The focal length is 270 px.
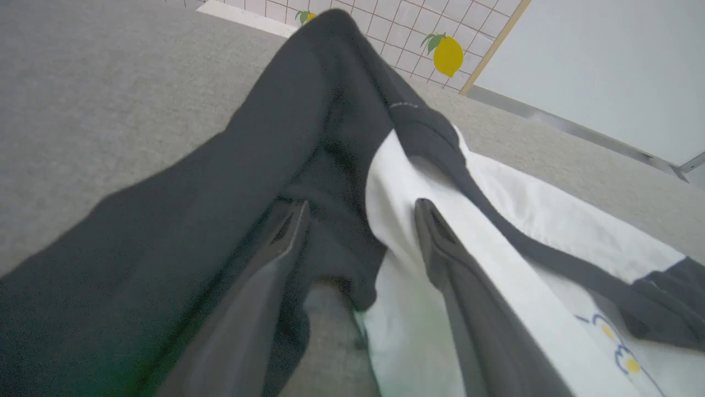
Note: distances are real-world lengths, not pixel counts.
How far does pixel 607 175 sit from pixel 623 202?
2.8 cm

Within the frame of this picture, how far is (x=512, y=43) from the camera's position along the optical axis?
2.521ft

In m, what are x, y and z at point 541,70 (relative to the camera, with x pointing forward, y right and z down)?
(0.819, 0.585, -0.367)

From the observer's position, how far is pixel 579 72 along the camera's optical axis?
2.664 ft

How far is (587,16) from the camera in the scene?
27.28 inches

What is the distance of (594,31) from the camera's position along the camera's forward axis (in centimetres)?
71.7

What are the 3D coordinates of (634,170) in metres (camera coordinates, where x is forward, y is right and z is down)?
(0.249, 0.271, -0.018)

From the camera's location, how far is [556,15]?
699mm

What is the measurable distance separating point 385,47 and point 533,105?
0.604 meters

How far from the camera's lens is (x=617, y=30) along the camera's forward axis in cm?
70.8

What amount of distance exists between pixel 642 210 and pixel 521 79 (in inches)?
31.50

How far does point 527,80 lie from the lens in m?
0.848

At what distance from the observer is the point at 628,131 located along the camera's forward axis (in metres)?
0.959

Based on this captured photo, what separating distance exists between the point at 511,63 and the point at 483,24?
0.295 m

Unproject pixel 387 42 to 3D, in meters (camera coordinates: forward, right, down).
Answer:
(0.644, 0.086, -0.351)

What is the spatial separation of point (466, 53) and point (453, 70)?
0.047 meters

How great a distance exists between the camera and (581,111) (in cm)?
91.6
